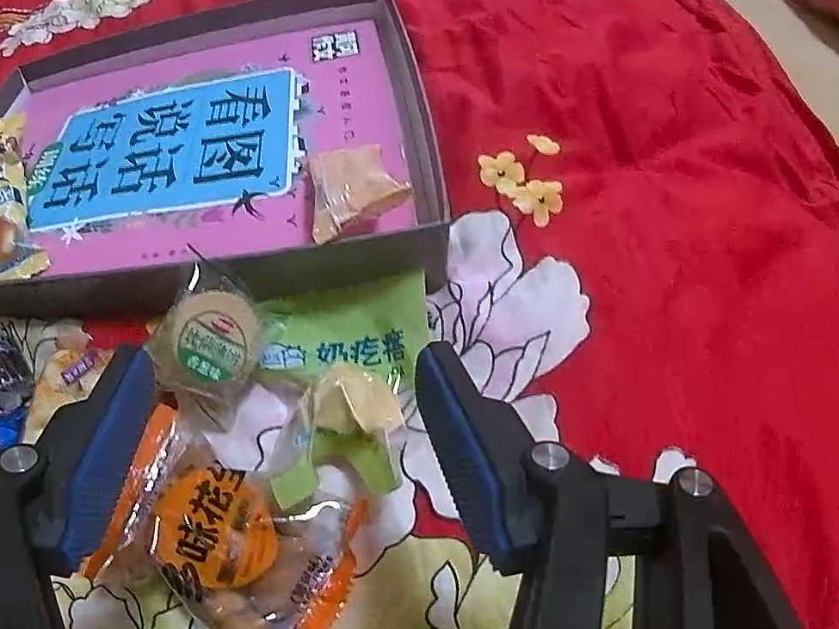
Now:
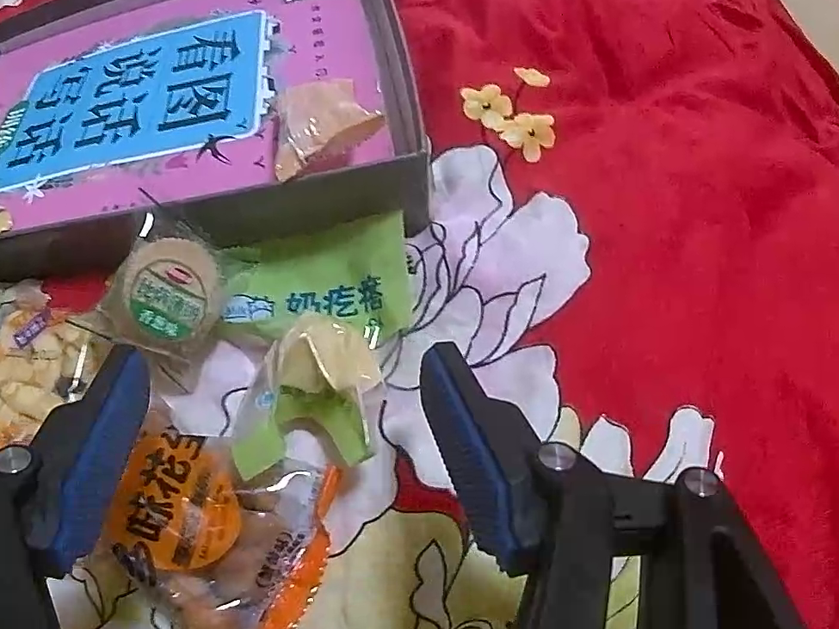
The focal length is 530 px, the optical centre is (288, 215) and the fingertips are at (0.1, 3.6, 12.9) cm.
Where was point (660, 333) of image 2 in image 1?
[651, 384]
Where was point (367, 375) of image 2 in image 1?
[390, 418]
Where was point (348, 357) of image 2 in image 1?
[375, 402]
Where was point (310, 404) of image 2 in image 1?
[340, 443]
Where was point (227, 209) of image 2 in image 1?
[266, 266]
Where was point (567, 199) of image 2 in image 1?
[571, 262]
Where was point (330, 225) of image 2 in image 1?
[358, 283]
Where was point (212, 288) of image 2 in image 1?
[252, 338]
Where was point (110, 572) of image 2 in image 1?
[151, 589]
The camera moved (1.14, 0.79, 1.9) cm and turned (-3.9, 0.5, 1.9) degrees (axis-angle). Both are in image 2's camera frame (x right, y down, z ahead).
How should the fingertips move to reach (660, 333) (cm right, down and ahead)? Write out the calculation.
Same point in image 1: (651, 384)
Lens distortion: too large to triangulate
Depth by eye ≈ 13.0 cm
Right of the camera ≈ 11.4 cm
Down from the camera ≈ 3.6 cm
From the fingertips = (right, down, depth) - fingertips = (11.4, 3.6, 13.0) - (0.1, 3.6, 12.9) = (11.3, 0.0, 0.1) cm
If I closed now, would that point be between the fingertips? no
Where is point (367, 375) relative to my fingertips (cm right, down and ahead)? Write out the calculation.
Same point in image 1: (390, 418)
Lens distortion: too large to triangulate
Depth by eye ≈ 14.3 cm
Right of the camera ≈ 2.2 cm
Down from the camera ≈ 4.5 cm
From the fingertips = (right, down, depth) - fingertips = (2.2, 4.5, 14.3) - (0.1, 3.6, 12.9) = (2.1, 0.9, 1.4) cm
If I closed now, would that point be between the fingertips? maybe
